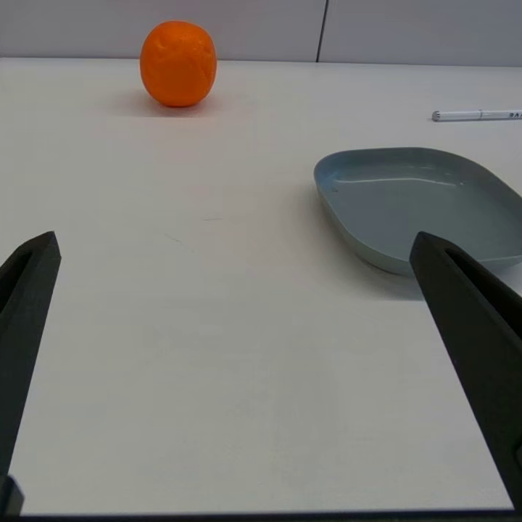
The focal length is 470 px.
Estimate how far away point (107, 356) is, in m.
0.23
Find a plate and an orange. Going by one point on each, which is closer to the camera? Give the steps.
Plate: at (404, 191), depth ≈ 34.4 cm
Orange: at (178, 49), depth ≈ 41.8 cm
Comparison: 34.4 < 41.8
Closer to the camera: plate
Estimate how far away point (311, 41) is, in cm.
56.5
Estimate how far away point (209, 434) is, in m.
0.20
